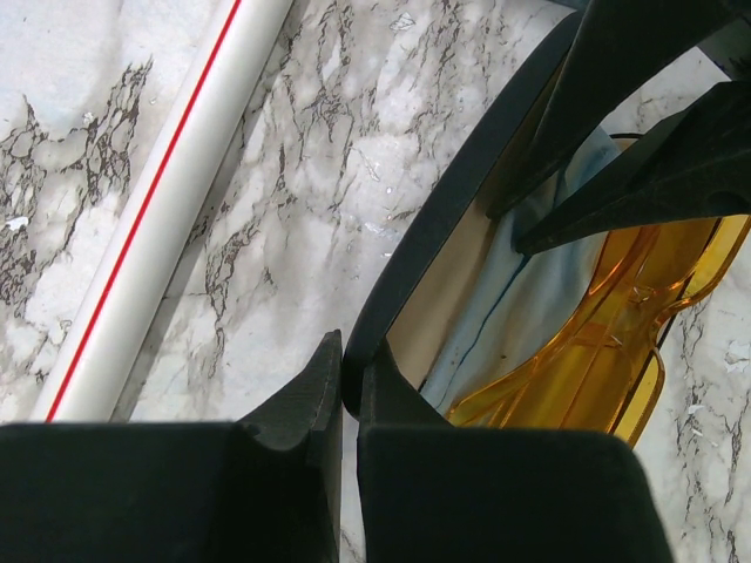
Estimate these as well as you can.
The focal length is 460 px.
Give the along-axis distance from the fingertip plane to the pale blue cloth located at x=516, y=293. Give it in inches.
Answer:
1.0 in
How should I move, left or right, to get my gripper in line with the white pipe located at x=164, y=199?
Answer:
left
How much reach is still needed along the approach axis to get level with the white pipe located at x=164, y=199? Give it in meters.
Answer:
0.054 m
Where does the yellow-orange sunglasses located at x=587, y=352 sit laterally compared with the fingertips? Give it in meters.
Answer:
right 0.080 m
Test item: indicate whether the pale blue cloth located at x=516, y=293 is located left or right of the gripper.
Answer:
right
